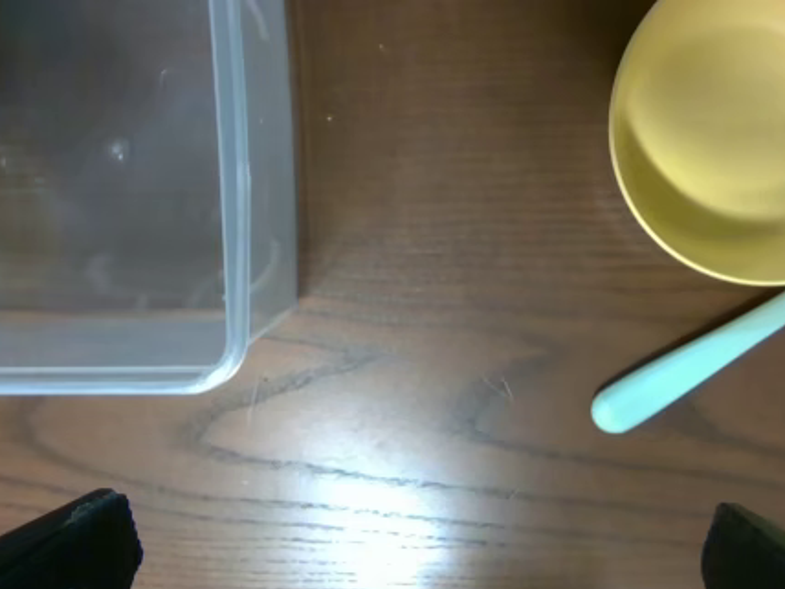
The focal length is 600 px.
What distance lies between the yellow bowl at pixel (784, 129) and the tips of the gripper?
9.7 in

